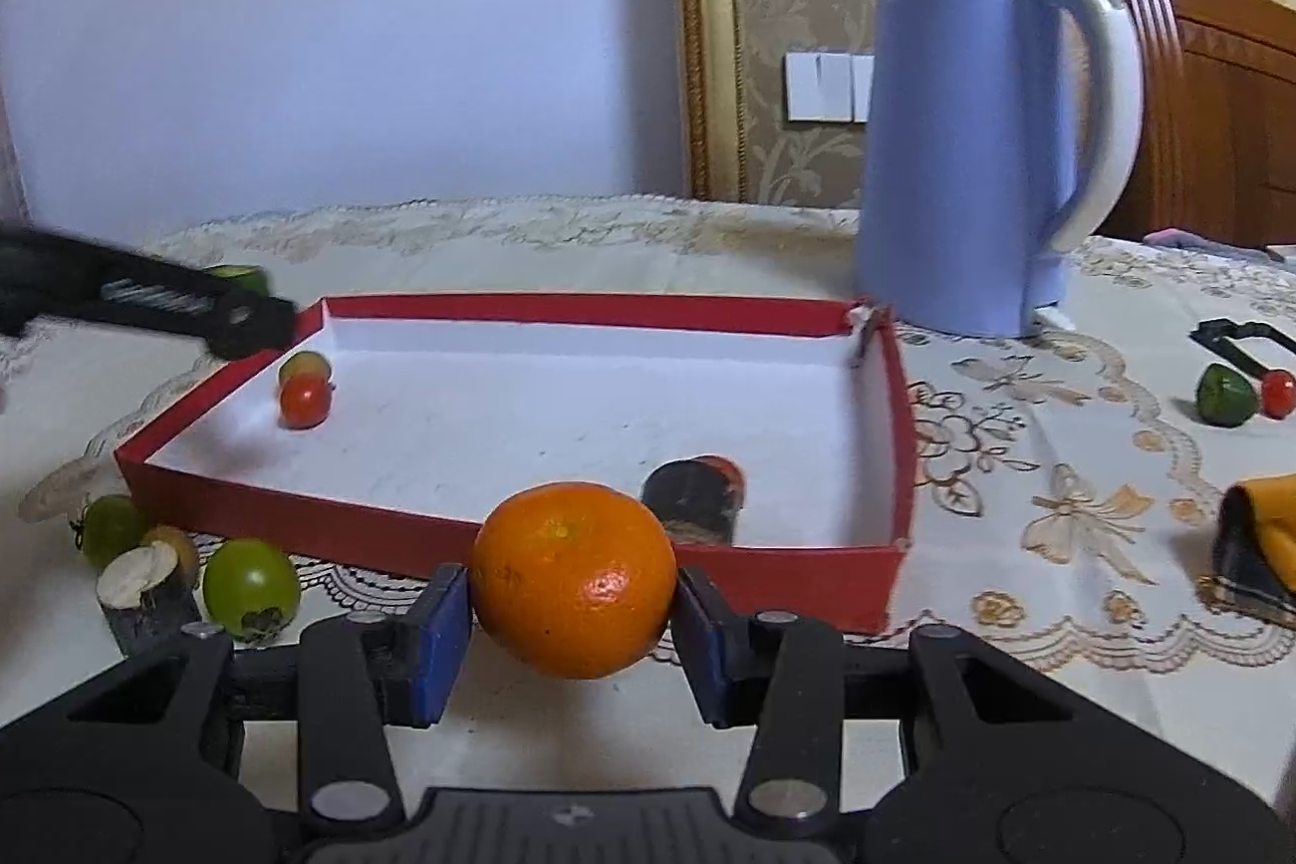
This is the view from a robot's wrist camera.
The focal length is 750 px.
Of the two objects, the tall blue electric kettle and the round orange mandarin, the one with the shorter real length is the round orange mandarin.
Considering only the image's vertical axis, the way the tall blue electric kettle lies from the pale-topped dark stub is up.
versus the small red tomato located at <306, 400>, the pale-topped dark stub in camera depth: closer
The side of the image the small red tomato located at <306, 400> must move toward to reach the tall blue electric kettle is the right.
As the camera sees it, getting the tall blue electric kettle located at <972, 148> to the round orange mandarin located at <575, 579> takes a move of 0.22 m to the left, 0.17 m down and 0.23 m back.
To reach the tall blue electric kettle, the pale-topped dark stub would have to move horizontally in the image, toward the right.
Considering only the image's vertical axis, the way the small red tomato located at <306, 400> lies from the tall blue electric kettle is down.
